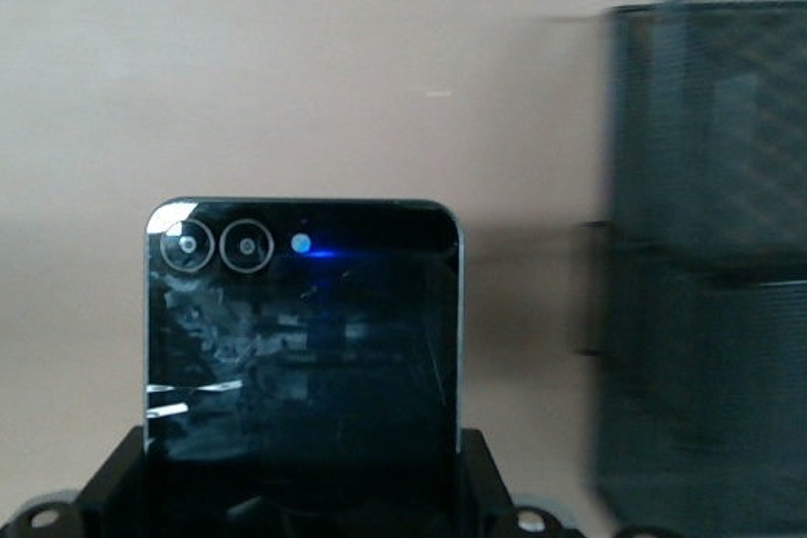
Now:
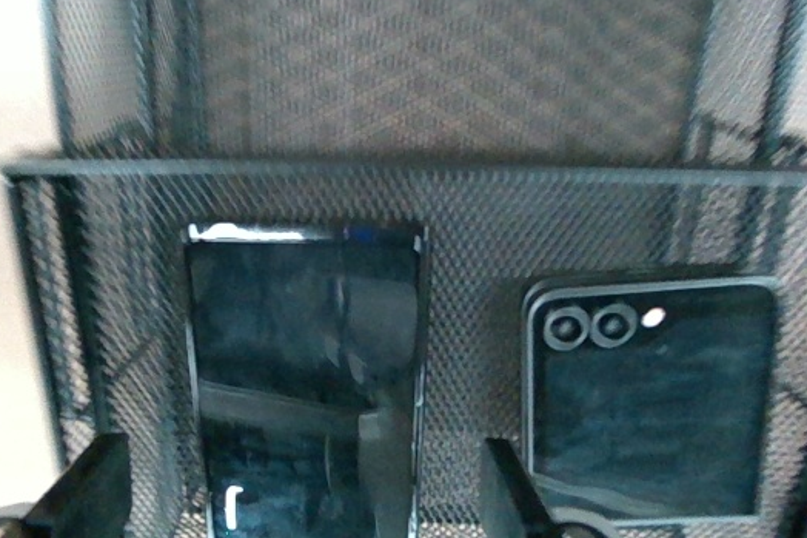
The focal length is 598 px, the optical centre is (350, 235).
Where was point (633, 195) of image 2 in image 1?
out of view
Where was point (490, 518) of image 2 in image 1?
on the gripper
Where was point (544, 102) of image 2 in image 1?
out of view
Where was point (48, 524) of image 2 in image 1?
on the gripper
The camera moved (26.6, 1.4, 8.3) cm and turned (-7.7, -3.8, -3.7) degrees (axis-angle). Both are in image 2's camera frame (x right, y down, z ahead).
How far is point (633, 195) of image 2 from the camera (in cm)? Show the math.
In image 1: out of view, so can't triangulate
Depth ≈ 28.8 cm
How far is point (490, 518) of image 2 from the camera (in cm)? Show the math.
In image 1: it moves with the camera, so can't triangulate
Depth ≈ 13.7 cm
